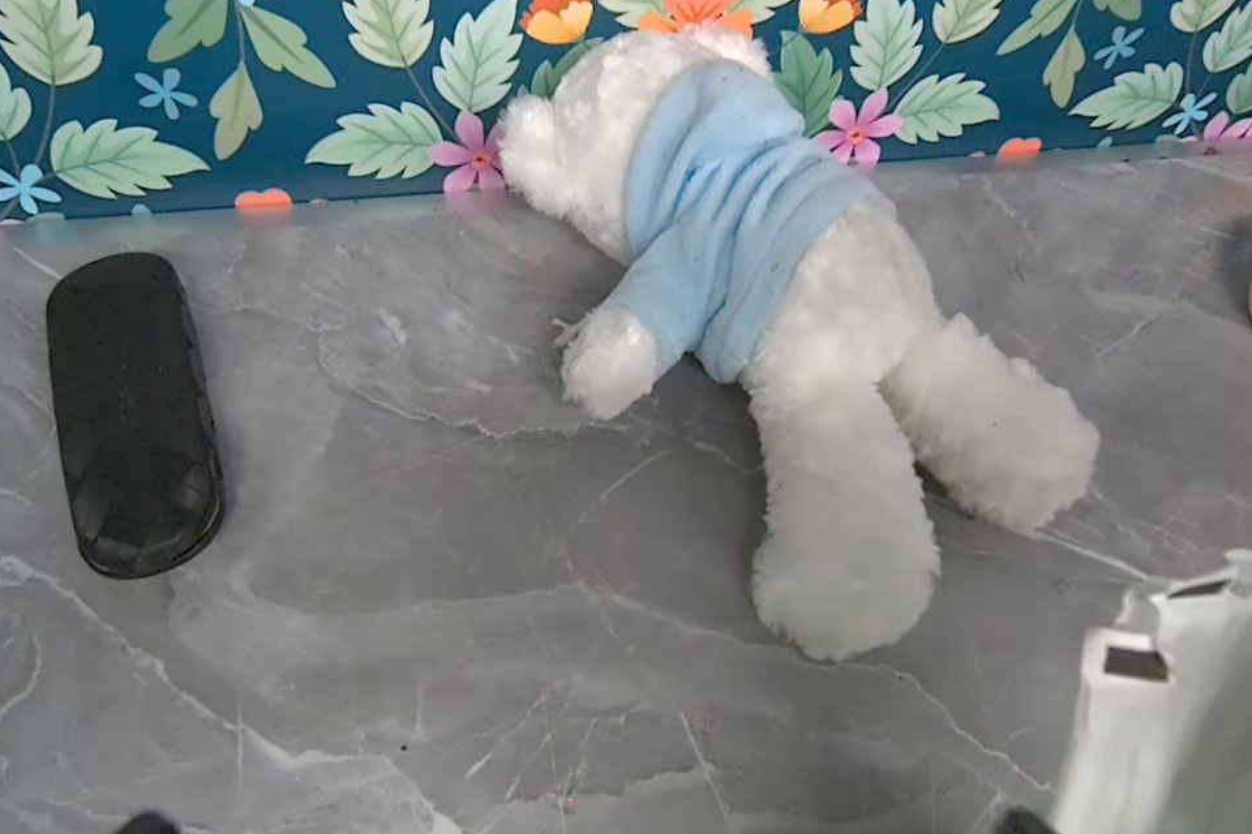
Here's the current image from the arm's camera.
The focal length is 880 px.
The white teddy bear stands 125 mm high.
